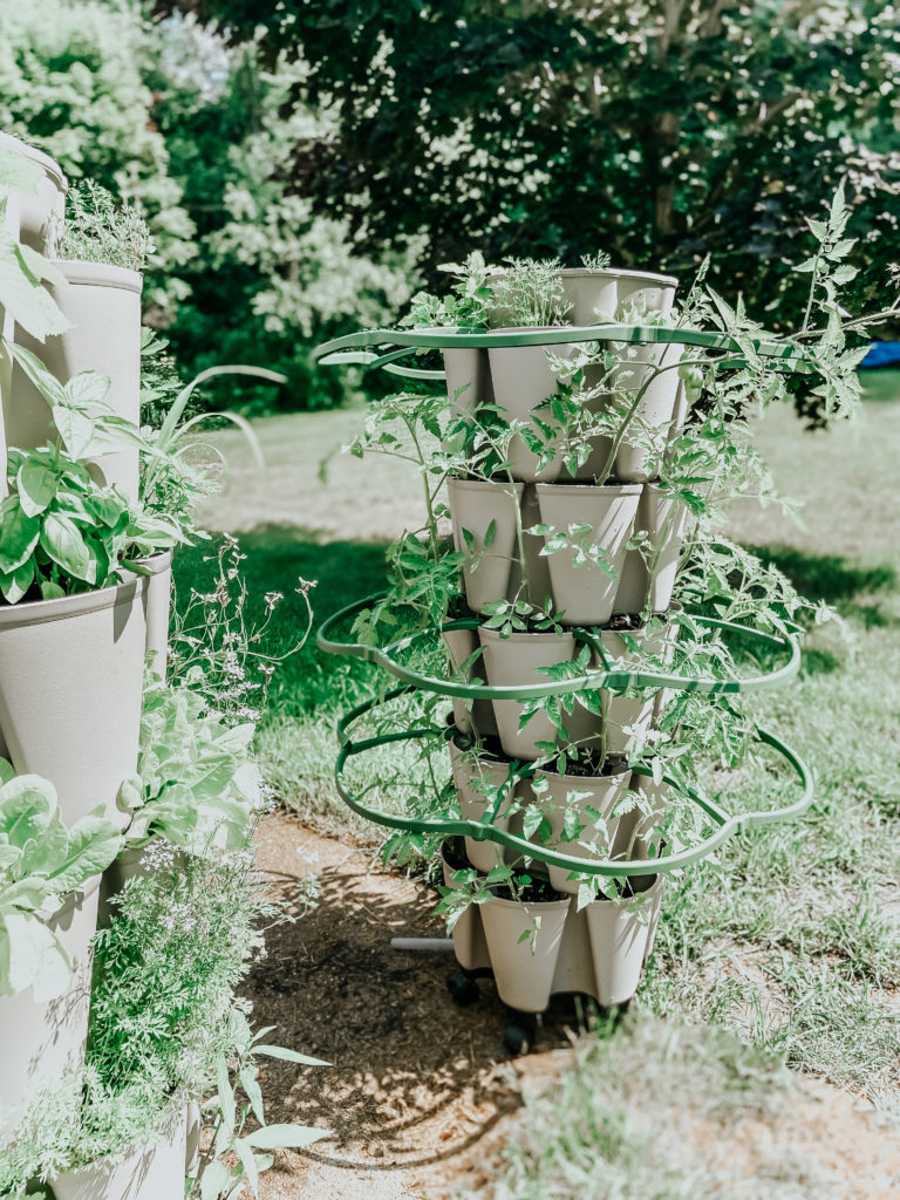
Along its longest axis, how long is the stacked vertical planter tower at (563, 634)? Use a full sentence.

Measured end to end, the stacked vertical planter tower at (563, 634) is approximately 1.25m.

What's the span of the green metal support ring at (560, 334) along its longest direction? Use a full sentence.

The object referred to as the green metal support ring at (560, 334) is roughly 0.80m long.

Distance, the planter base at (584, 947) to the green metal support ring at (560, 334)? Use a full sentence.

The distance from the planter base at (584, 947) to the green metal support ring at (560, 334) is 1.13m.

I'm trying to tell which is farther from the camera, the green metal support ring at (560, 334) or the planter base at (584, 947). Use a full sentence.

Measured from the camera, the farther of the green metal support ring at (560, 334) and the planter base at (584, 947) is the planter base.

Tell me the distance from the camera to the stacked vertical planter tower at (563, 634). Use a full sentence.

Along the camera's viewing axis, the stacked vertical planter tower at (563, 634) is 2.20m out.

